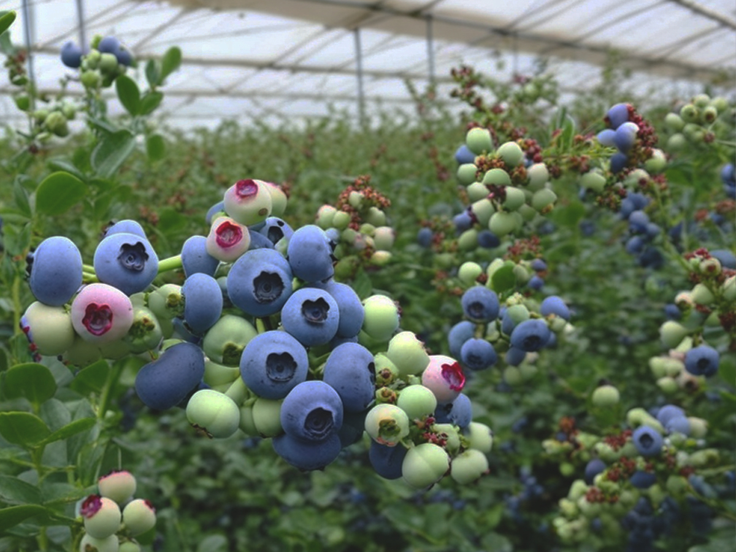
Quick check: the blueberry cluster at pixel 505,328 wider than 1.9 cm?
Yes
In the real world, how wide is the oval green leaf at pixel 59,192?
I'd put it at 1.4 cm.
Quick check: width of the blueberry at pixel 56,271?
That'd be about 1.3 cm.
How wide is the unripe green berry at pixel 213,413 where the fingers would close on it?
1.1 cm
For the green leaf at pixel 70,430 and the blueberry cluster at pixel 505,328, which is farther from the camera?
The blueberry cluster is deeper.
